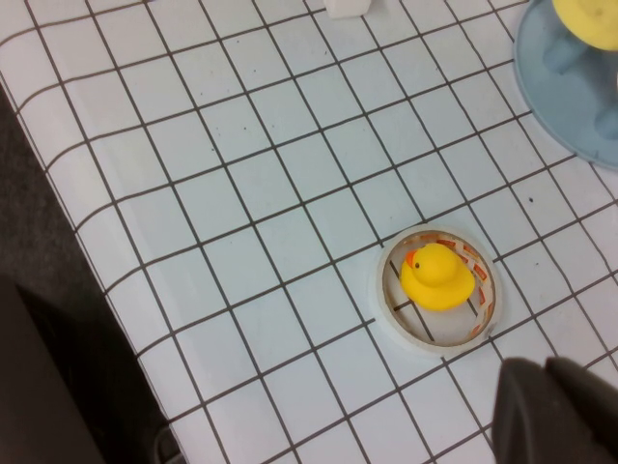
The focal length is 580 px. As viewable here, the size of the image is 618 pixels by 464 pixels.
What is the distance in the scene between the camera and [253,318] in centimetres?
39.1

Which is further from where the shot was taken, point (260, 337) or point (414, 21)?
point (414, 21)

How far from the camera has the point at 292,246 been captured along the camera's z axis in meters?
0.412

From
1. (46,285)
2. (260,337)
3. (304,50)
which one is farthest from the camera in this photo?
(46,285)

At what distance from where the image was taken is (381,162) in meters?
0.447

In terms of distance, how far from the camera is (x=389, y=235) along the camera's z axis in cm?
43.0

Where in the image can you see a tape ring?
(386, 311)

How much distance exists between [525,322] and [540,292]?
0.028 meters

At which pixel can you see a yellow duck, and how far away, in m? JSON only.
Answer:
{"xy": [436, 277], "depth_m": 0.386}

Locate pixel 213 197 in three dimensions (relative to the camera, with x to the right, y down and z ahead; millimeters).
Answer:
(-62, -30, 411)

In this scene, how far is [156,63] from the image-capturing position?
0.433 meters

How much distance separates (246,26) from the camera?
1.504 feet

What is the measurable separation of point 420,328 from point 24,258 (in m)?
0.854

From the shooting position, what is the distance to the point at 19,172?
1084 mm

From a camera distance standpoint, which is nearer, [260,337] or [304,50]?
[260,337]

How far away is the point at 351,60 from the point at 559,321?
257 millimetres

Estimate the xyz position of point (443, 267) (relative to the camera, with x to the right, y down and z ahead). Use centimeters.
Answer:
(9.4, 1.8, 38.4)

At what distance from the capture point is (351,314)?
1.331 ft

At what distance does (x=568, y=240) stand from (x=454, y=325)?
12.5cm
